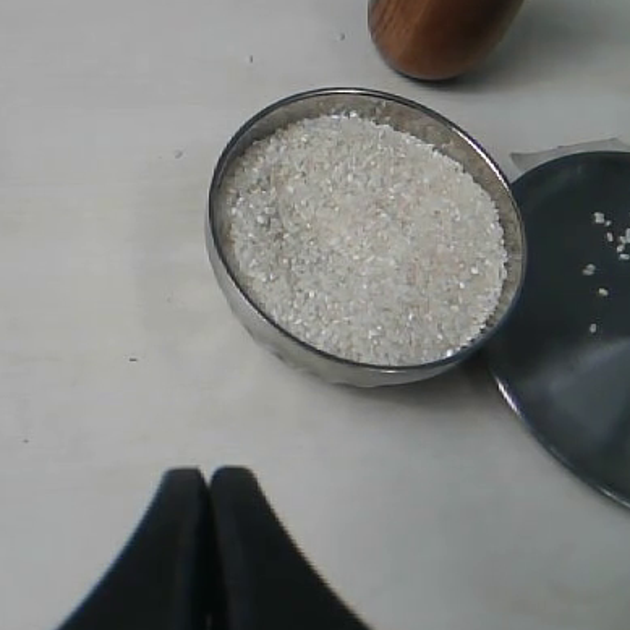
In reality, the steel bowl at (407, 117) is 0.140 meters wide.
